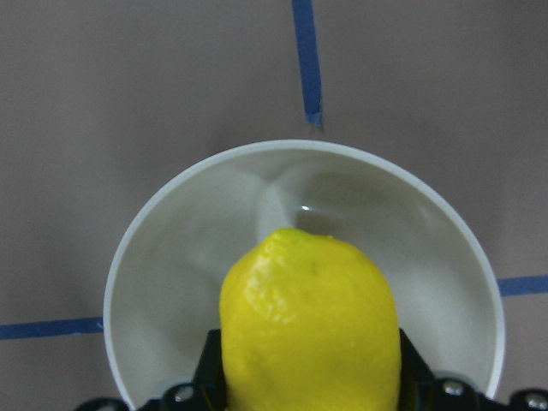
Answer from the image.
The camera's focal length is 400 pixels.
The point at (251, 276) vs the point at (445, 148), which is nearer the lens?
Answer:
The point at (251, 276).
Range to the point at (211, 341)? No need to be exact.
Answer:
About 14 centimeters.
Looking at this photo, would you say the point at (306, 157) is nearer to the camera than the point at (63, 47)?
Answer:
Yep.
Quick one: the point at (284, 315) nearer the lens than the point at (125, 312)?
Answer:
Yep.
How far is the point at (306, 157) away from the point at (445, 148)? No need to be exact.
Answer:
About 8 centimeters.
